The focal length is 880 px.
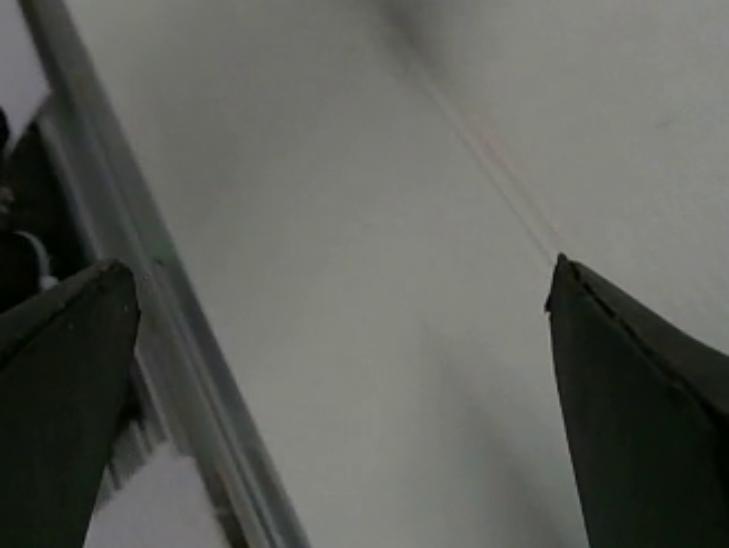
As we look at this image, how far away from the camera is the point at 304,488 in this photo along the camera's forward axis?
0.35 metres

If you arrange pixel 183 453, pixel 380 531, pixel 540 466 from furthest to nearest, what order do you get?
pixel 183 453 → pixel 380 531 → pixel 540 466

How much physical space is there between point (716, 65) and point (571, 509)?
0.471ft

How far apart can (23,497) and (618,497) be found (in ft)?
0.24

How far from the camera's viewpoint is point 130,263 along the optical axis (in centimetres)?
44.7

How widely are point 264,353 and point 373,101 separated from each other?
116 millimetres

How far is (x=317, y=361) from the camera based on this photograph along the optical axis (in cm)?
35.5

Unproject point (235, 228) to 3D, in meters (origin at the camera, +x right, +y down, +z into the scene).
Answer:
(-0.058, -0.021, 0.397)

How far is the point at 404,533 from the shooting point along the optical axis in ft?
1.04

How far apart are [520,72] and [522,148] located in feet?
0.09

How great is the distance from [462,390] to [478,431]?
1.5 centimetres

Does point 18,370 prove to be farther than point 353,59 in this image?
No

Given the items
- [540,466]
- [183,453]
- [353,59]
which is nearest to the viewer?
[540,466]

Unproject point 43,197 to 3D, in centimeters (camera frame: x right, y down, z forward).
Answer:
(-18.4, -4.5, 50.1)

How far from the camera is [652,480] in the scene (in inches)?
3.87

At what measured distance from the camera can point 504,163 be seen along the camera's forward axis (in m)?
0.30

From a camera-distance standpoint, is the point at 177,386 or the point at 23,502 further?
the point at 177,386

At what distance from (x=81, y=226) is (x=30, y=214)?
1.85 inches

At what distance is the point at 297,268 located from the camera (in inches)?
14.49

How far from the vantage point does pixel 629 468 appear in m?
0.11

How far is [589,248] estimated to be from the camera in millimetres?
281

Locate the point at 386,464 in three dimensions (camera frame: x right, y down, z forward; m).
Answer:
(0.008, 0.069, 0.327)

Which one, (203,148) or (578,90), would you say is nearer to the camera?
(578,90)
